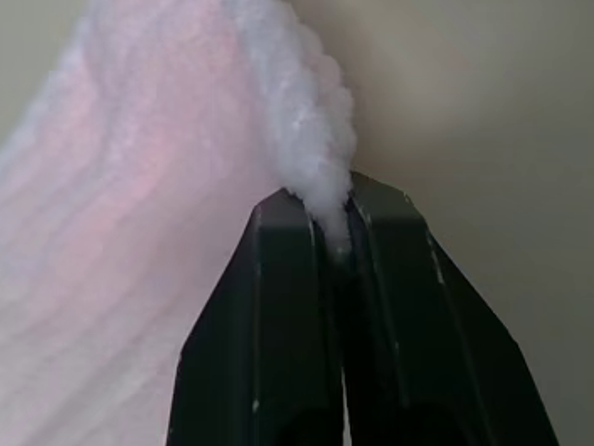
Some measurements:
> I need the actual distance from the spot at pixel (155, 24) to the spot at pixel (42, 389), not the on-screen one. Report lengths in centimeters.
Best guess: 9.2 cm.
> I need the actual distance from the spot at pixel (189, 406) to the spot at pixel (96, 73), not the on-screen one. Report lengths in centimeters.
Best guess: 10.5 cm.
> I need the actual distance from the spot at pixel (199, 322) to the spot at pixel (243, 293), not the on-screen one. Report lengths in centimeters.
Best guess: 0.6 cm.
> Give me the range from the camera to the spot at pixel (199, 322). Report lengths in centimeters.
The camera is 7.0 cm from the spot at pixel (199, 322).
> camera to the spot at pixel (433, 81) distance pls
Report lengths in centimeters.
Looks like 9.7 cm.
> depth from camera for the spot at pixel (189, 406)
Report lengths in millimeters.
I'd estimate 63 mm.
